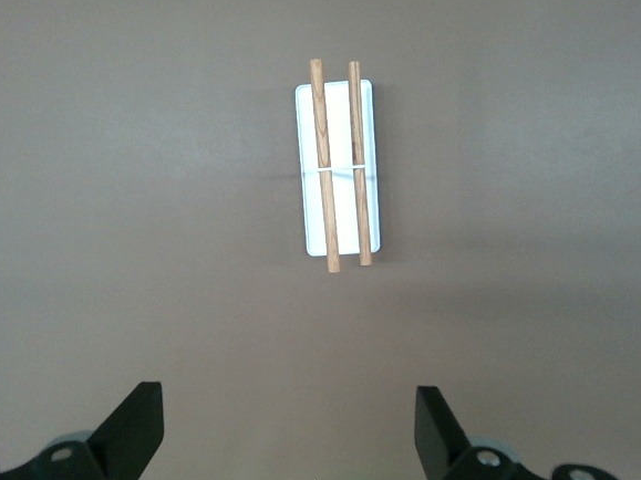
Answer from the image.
- From where this photo was taken, how far away is the surface at (588, 90)? Roughly is fine.
- 58 centimeters
- From where this photo was taken, how far away is the rack at (339, 122)? Roughly is fine.
- 58 centimeters
- From where this photo was taken, how far away is the surface at (145, 346)? Roughly is fine.
- 66 centimeters
- From where this photo was taken, how far away is the surface at (133, 361)? Roughly is fine.
- 66 centimeters
- From where this photo was taken, how far away is the surface at (126, 459)? Roughly is fine.
- 12 centimeters
- From where this photo was taken, how far away is the surface at (246, 49)? Roughly is fine.
- 60 centimeters
- For this image, determine the depth of the surface at (282, 388). Roughly is fine.
- 66 centimeters
- From the camera, how far is the surface at (528, 451)? Roughly is fine.
- 66 centimeters
